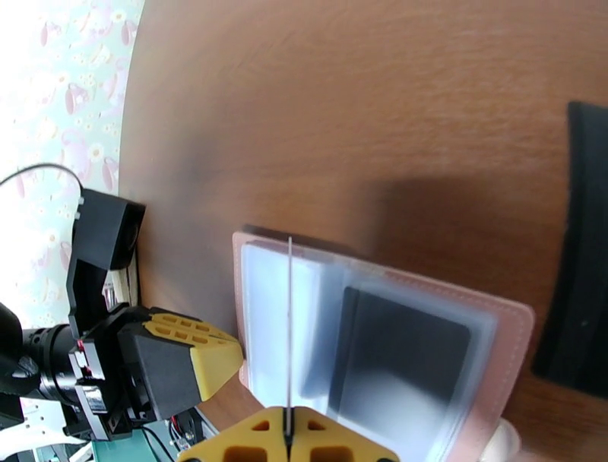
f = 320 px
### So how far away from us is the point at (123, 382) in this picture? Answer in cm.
15.7 centimeters, roughly.

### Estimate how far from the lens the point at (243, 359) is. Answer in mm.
Roughly 190 millimeters.

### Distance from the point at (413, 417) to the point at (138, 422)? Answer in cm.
It comes to 16.9 centimeters.

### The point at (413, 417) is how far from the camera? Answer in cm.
It's about 9.9 centimeters away.

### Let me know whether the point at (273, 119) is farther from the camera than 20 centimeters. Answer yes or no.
No.

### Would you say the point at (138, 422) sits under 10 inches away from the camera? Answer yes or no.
Yes.

